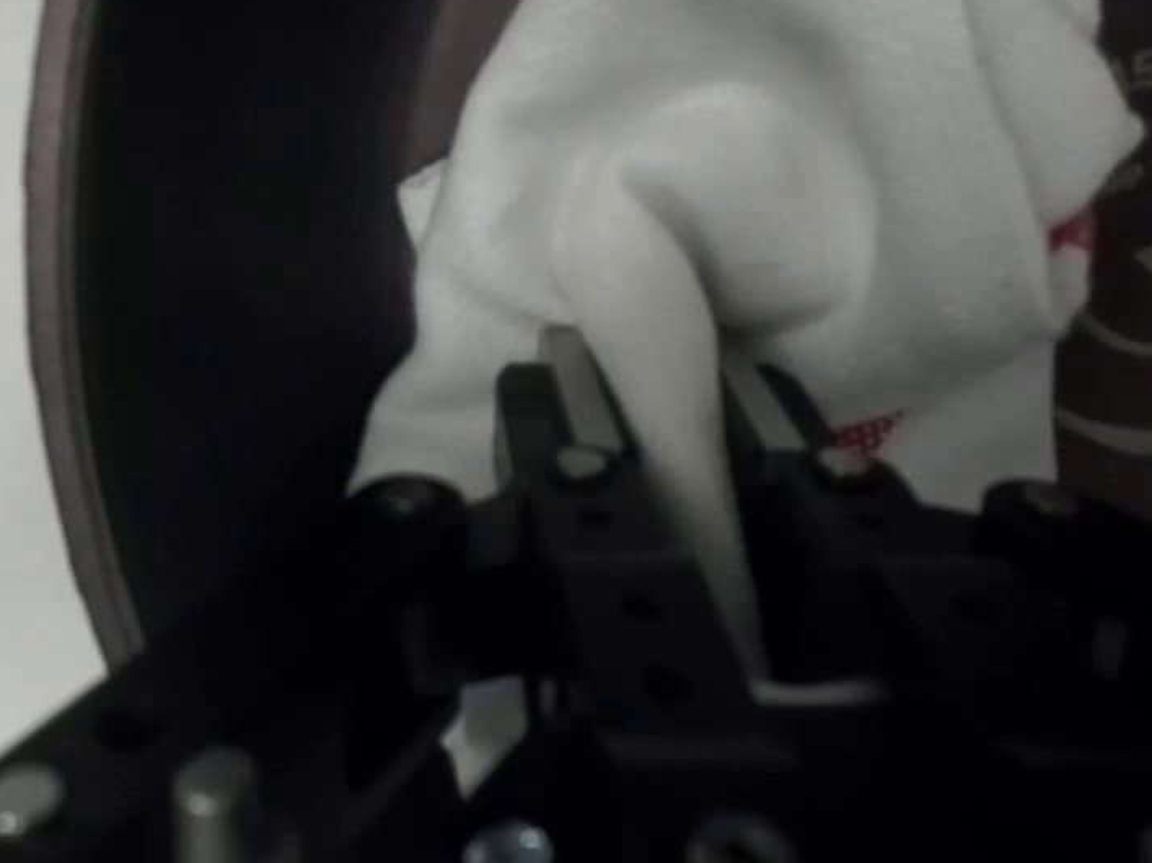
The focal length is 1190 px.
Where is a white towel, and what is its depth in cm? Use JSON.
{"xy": [794, 124], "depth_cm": 15.2}
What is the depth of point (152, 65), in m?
0.160
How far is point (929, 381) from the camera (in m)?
0.161
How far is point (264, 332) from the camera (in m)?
0.186
